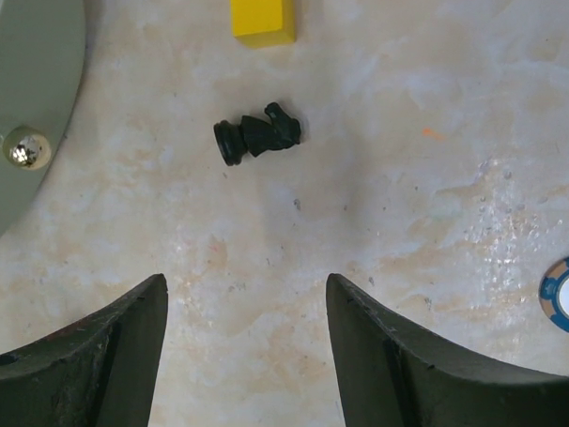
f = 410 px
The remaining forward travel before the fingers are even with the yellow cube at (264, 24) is 0.109 meters.
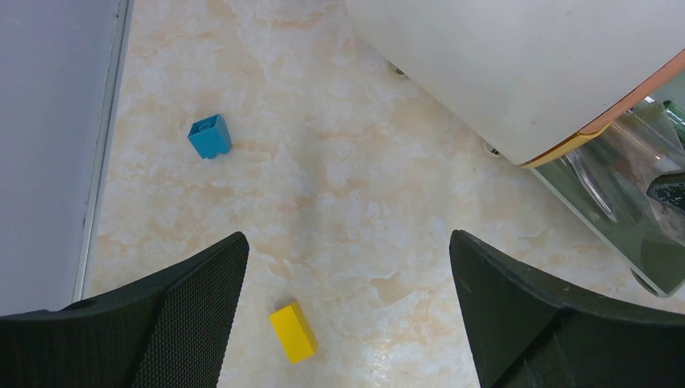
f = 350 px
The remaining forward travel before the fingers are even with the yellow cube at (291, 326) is 0.034 meters.
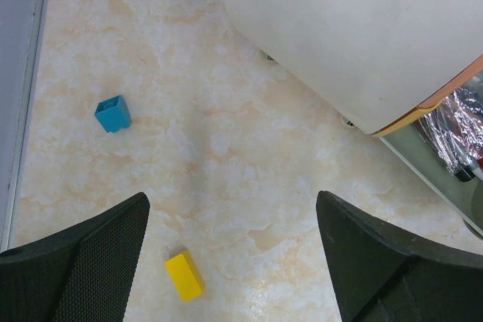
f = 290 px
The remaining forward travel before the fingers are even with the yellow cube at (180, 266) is 0.038 meters.
